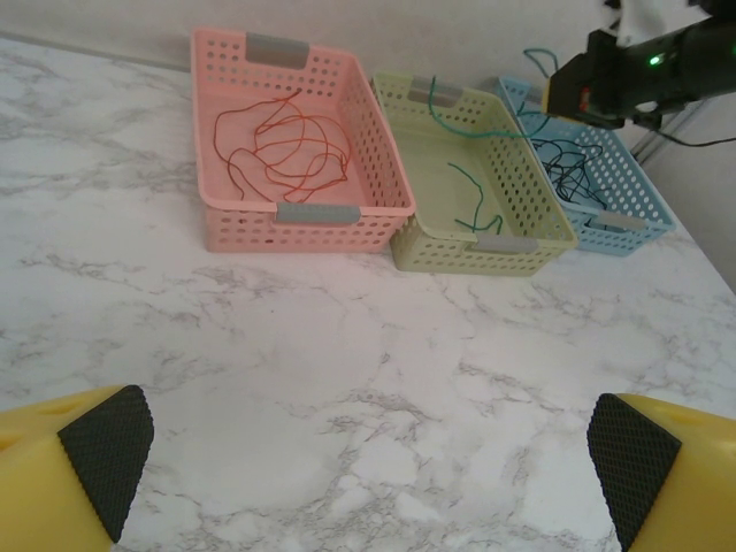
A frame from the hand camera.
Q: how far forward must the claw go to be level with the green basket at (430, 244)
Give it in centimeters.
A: Looks like 36.1 cm.
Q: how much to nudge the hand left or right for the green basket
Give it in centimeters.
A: Estimate: 6.0 cm to the right.
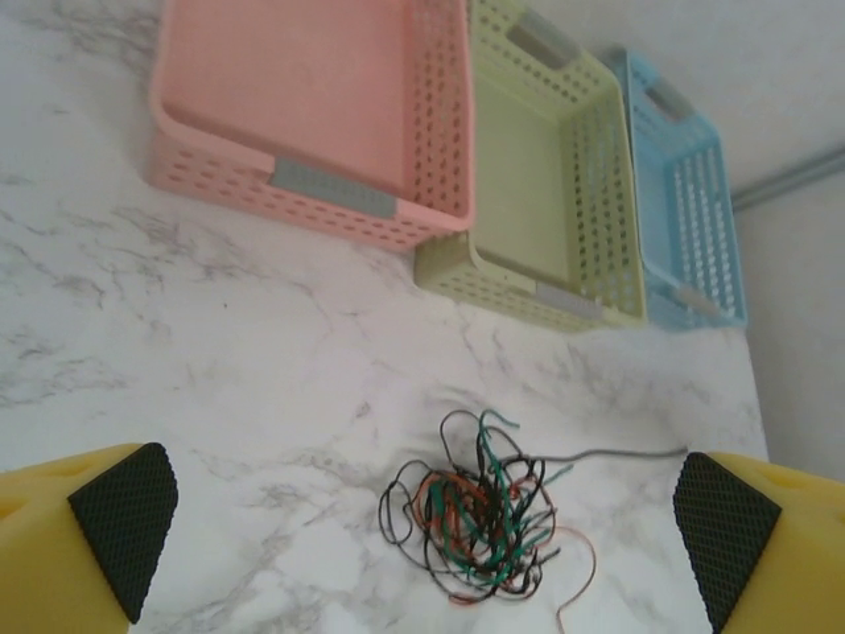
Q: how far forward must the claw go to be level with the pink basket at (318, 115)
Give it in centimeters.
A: Looks like 36.4 cm.
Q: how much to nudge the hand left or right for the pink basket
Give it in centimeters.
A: Estimate: 8.9 cm to the left.
